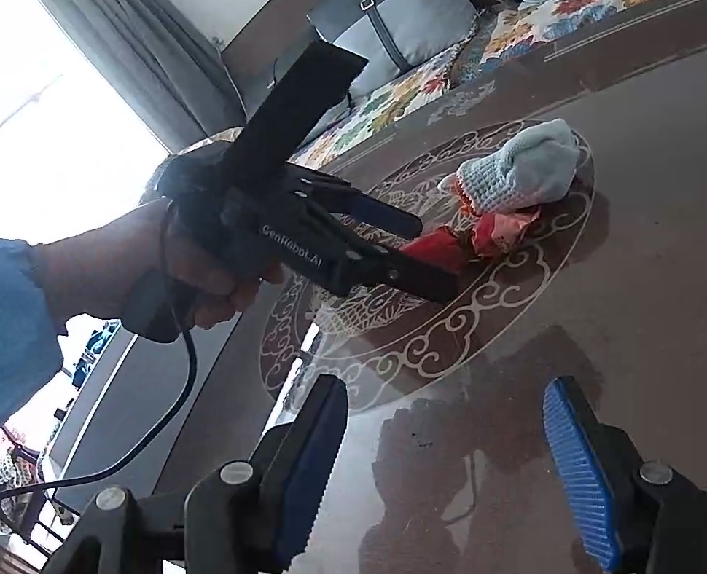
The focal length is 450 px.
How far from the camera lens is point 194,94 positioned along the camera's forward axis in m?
1.945

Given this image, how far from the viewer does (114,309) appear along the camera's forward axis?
0.856 feet

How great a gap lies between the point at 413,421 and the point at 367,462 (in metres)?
0.037

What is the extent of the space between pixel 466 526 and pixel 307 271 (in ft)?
0.444

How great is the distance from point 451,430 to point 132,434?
15.31 inches

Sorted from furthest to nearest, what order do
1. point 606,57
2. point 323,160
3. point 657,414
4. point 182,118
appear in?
point 182,118
point 323,160
point 606,57
point 657,414

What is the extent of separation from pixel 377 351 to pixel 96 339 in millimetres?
1465

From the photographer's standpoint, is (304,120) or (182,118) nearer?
(304,120)

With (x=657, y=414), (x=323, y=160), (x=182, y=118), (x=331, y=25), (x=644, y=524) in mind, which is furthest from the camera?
(x=182, y=118)

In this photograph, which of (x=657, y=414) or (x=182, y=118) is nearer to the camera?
(x=657, y=414)

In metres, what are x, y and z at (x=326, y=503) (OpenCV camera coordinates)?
(-0.020, 0.128, 0.245)

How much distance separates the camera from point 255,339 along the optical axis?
490 millimetres

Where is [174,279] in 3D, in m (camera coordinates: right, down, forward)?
(-0.106, -0.004, 0.251)

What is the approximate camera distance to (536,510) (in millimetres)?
155

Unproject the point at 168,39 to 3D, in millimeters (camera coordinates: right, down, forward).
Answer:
(-971, -1172, 1834)

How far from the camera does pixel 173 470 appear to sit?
17.17 inches

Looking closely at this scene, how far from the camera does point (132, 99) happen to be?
1857 mm

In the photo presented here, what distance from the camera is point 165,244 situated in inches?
9.21

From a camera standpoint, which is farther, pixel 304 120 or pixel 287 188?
pixel 287 188

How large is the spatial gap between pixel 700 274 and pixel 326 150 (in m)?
1.236

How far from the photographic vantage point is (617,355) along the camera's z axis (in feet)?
0.567

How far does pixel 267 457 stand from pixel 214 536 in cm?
2.6

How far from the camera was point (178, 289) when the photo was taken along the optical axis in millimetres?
255
